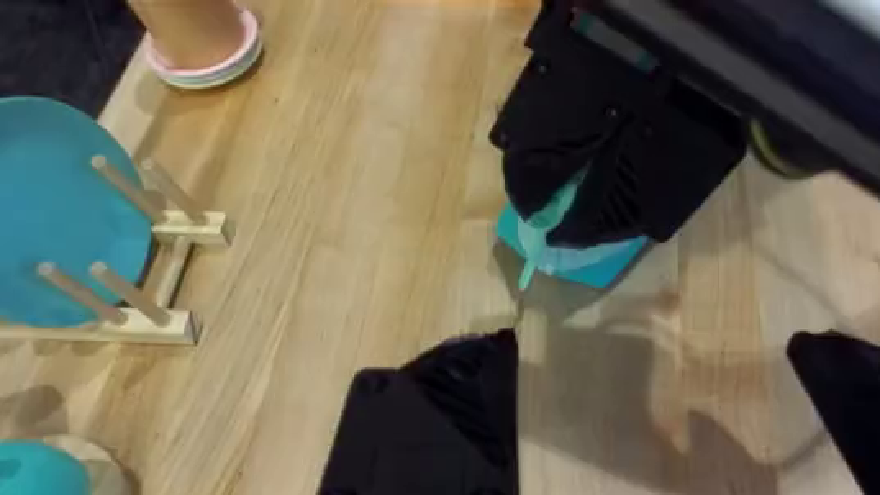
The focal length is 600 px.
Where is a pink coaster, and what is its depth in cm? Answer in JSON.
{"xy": [181, 76], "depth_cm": 41.1}
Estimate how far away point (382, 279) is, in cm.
35.9
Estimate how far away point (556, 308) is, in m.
0.348
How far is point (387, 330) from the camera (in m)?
0.344
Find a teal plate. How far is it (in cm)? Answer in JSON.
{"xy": [71, 222], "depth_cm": 31.2}
